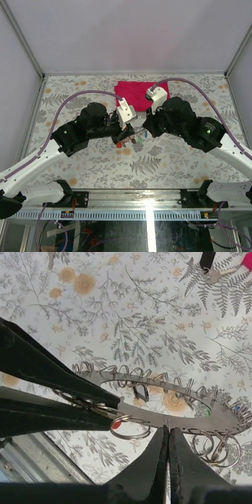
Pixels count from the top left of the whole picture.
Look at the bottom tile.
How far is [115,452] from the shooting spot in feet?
1.49

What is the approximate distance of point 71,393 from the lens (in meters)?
0.15

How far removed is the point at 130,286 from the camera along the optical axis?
508 mm

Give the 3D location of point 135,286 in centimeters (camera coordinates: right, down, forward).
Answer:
(1.8, -15.4, 50.6)

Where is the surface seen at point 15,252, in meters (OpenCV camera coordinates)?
(-0.203, -0.234, 0.595)

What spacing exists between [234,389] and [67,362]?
27.9 cm

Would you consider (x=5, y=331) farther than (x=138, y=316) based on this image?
No

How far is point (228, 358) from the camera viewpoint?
432 mm

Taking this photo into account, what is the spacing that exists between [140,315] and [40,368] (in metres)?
0.38

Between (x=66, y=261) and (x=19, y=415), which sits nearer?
(x=19, y=415)

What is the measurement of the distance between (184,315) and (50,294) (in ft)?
0.81

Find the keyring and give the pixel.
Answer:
[162,384]

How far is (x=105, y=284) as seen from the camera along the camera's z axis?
52.3 centimetres

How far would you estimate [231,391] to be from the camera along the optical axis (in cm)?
42.0

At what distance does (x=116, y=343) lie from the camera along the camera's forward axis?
493 mm

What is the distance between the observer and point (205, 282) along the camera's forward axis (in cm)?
47.0

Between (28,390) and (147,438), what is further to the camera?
(28,390)

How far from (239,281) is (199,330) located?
0.10 meters
